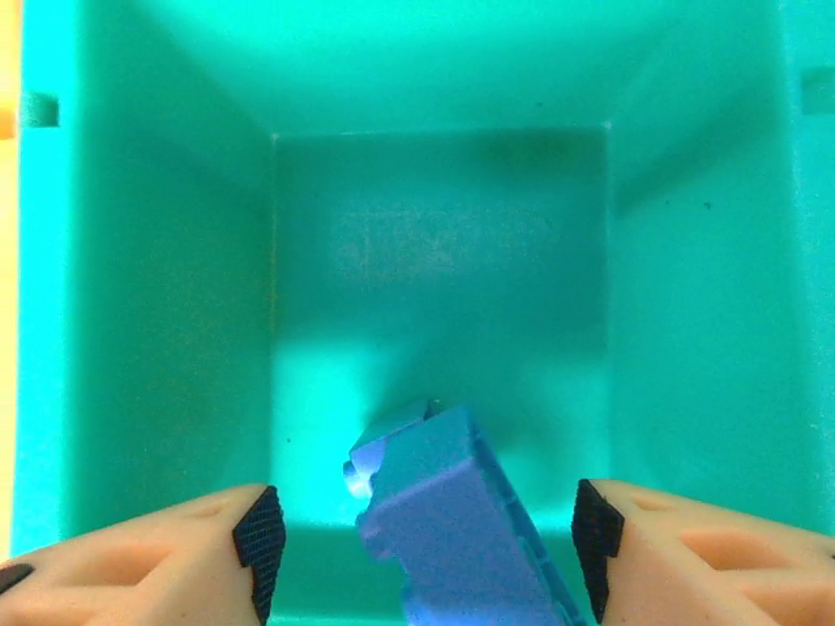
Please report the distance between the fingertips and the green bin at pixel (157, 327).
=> The gap is 0.063 m.
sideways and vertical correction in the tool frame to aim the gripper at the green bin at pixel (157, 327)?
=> It's 0.054 m left and 0.026 m up.
